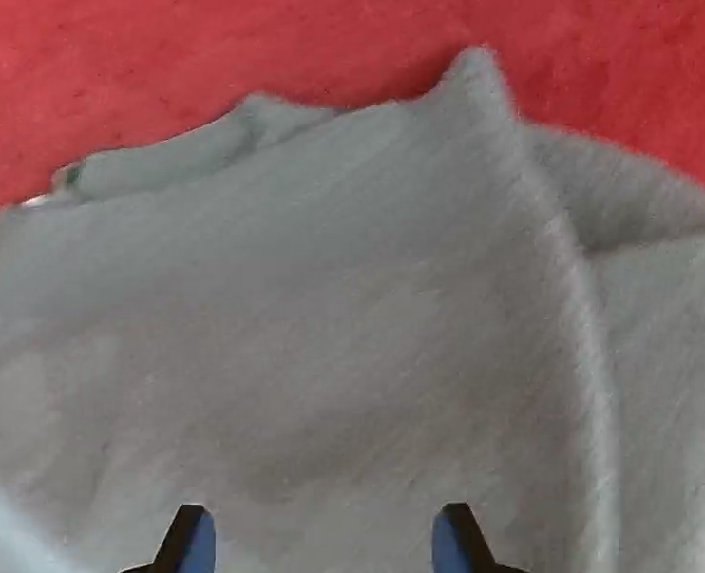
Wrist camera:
1. Camera-wise, the spot at pixel (12, 142) or the spot at pixel (317, 155), which is closer? Reply in plain English.
The spot at pixel (317, 155) is the nearer one.
2. Any idea how far the spot at pixel (12, 142) is from the spot at pixel (317, 155) in cm? Reply in plain English.
It comes to 17.6 centimetres.
3. Depth estimate for the spot at pixel (589, 258), please. Measure in cm. Reply in plain English.
Somewhere near 18.2 centimetres.
4. Checking: how far is the spot at pixel (562, 147) from my camera right now in cm? Reply in plain English.
Roughly 19.8 centimetres from the viewpoint.
5. Give me the range from the camera to the spot at pixel (270, 385). Measure in cm. Reply in plain English.
The spot at pixel (270, 385) sits about 23.0 centimetres away.
6. How far does the spot at pixel (488, 195) lie from the point of view of this shot in cm? Reply in plain English.
It's about 20.5 centimetres away.
7. Report the depth value at the spot at pixel (542, 169). Measure in cm. Reply in plain English.
The camera is 19.8 centimetres from the spot at pixel (542, 169).
